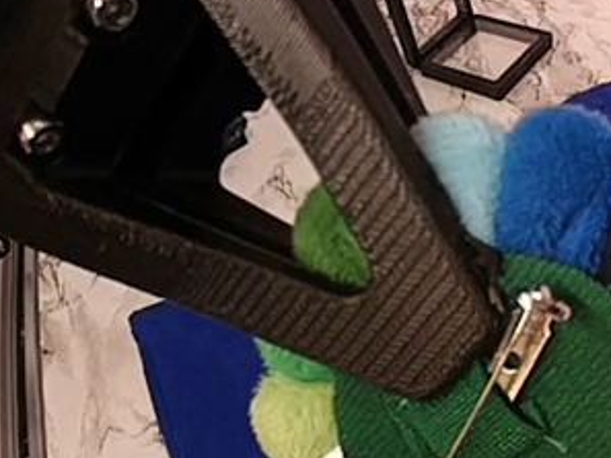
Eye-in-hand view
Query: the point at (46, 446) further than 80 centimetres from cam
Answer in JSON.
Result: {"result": false}
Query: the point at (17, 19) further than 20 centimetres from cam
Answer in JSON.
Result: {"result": false}
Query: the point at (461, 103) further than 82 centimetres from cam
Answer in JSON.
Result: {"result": false}
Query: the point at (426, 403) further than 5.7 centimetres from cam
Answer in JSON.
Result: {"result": true}
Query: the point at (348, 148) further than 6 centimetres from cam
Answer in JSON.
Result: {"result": true}
